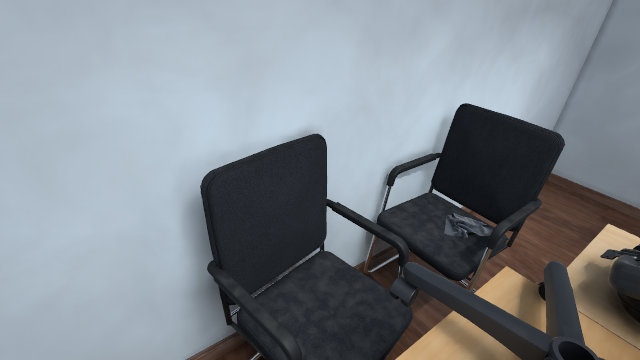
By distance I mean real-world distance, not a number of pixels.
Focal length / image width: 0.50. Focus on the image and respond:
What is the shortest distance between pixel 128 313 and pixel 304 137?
773 mm

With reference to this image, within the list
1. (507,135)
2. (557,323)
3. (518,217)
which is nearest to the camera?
(557,323)

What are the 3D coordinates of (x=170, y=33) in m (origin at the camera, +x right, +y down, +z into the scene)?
(-0.339, -0.332, 0.754)

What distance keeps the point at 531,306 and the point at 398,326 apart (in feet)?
1.305

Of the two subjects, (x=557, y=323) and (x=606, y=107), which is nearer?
(x=557, y=323)

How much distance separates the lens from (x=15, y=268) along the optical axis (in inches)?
30.58

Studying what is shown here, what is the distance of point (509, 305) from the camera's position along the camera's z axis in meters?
0.784

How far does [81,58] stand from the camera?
2.219ft

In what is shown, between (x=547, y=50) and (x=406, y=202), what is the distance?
1377 mm

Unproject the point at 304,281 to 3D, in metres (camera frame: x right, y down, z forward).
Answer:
(-0.055, 0.358, 1.173)

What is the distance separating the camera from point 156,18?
28.51 inches

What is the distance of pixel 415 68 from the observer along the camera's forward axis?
4.400 ft

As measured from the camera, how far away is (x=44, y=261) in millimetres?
809

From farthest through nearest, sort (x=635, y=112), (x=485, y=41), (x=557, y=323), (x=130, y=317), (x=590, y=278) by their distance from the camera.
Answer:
(x=635, y=112), (x=485, y=41), (x=130, y=317), (x=590, y=278), (x=557, y=323)

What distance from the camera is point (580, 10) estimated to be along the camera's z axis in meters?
2.069

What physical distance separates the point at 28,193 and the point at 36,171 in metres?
0.055

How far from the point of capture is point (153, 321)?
3.616 feet

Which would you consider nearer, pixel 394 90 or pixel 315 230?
pixel 315 230

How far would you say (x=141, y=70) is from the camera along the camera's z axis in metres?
0.752

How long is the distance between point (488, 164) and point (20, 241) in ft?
5.316

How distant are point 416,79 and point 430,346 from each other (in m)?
1.044

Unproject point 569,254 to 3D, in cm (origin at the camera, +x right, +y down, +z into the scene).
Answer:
(158.7, 47.4, 211.4)

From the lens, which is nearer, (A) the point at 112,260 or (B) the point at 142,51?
(B) the point at 142,51
